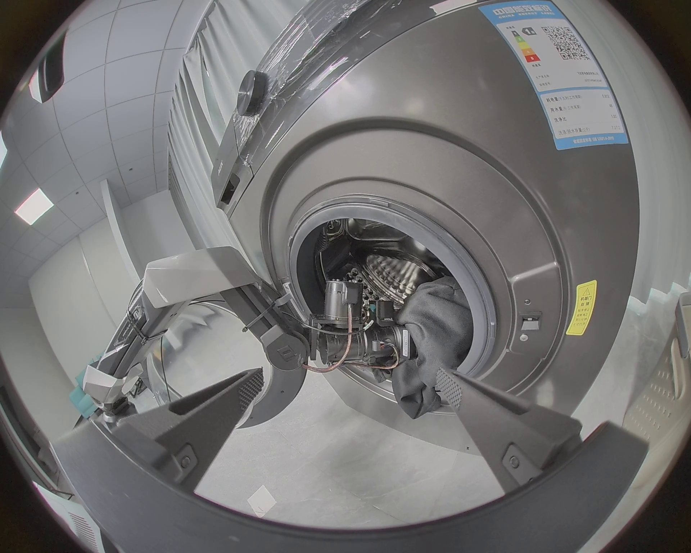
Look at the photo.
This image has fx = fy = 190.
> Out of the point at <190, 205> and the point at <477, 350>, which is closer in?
the point at <477, 350>
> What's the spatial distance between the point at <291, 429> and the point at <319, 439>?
5.9 inches
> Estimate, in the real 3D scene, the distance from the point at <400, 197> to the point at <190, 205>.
86.0 inches
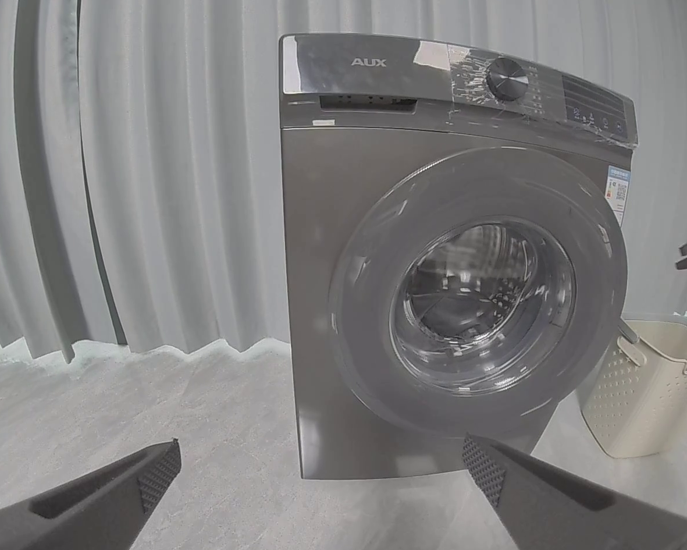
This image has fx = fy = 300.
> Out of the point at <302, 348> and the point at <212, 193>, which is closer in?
the point at <302, 348>
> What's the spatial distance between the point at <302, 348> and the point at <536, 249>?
16.3 inches
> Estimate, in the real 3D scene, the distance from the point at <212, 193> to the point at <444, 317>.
29.9 inches
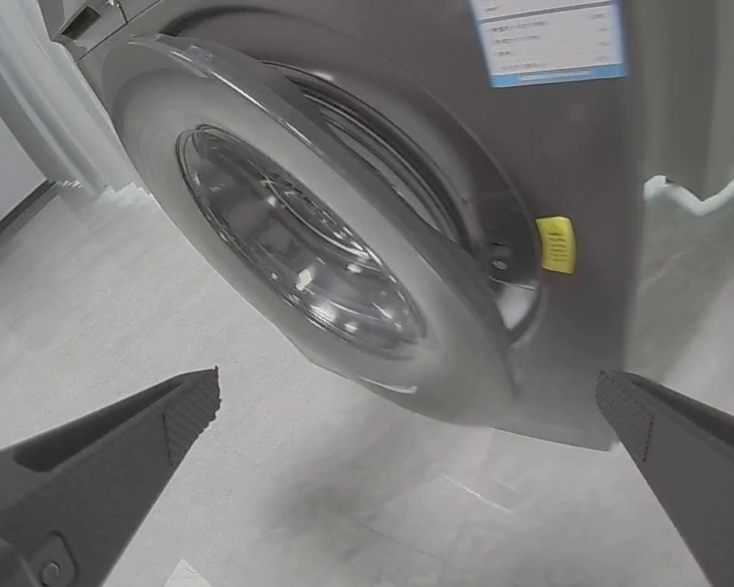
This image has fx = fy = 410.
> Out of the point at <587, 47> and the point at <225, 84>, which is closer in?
the point at <587, 47>
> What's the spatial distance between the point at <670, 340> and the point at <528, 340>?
17.3 inches
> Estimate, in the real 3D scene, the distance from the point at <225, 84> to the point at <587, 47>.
7.1 inches
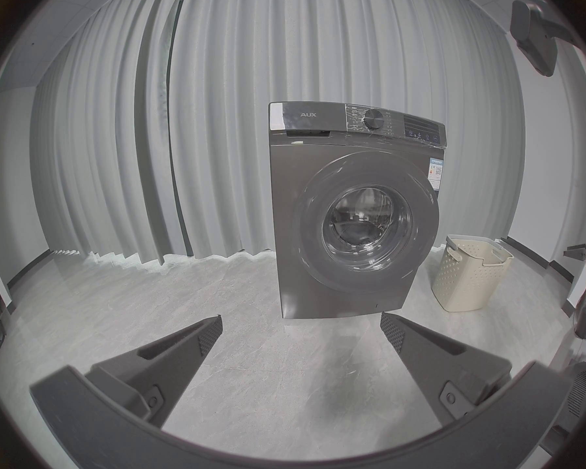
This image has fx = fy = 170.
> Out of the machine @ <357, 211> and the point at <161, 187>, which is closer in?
the machine @ <357, 211>
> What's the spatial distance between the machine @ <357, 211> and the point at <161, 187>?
48.2 inches
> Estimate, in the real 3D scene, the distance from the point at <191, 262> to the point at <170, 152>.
31.8 inches
